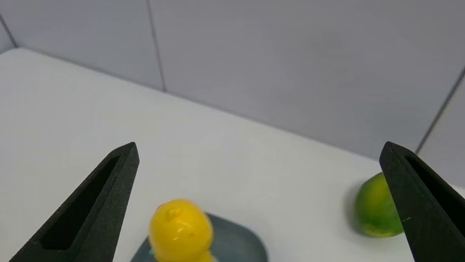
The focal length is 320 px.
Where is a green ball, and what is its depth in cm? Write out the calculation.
Location: (376, 210)
Endpoints: (364, 182), (384, 237)
Size in the image = sqrt((384 - 364)**2 + (237 - 182)**2) = 59 px
Actual size ~ 6.2 cm
Distance from the camera = focal length * actual size / size in the image = 320 * 6.2 / 59 = 33.6 cm
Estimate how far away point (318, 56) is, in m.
0.385
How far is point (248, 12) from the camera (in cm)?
38.8
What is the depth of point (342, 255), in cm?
36.1
